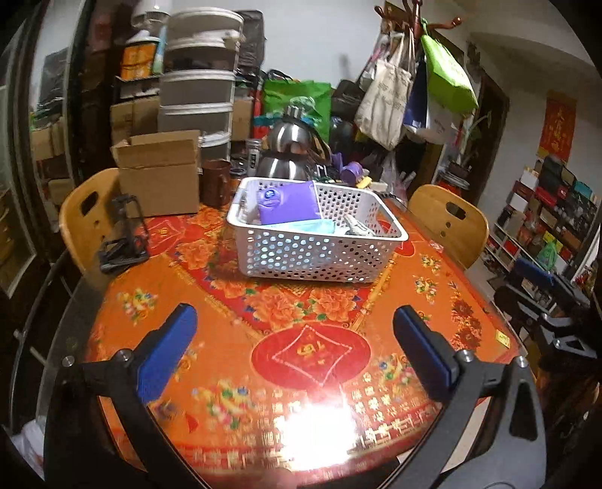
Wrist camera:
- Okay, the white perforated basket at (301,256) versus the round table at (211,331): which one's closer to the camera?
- the round table
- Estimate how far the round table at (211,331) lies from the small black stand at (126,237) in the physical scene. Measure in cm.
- 27.2 cm
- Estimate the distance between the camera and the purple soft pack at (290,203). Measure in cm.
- 44.9 cm
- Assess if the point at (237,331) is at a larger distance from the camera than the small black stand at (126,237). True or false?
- false
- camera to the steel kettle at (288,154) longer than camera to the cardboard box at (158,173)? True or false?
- true
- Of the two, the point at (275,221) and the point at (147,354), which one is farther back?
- the point at (275,221)
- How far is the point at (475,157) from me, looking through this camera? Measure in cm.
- 171.7 cm
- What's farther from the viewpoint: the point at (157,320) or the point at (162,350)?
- the point at (157,320)
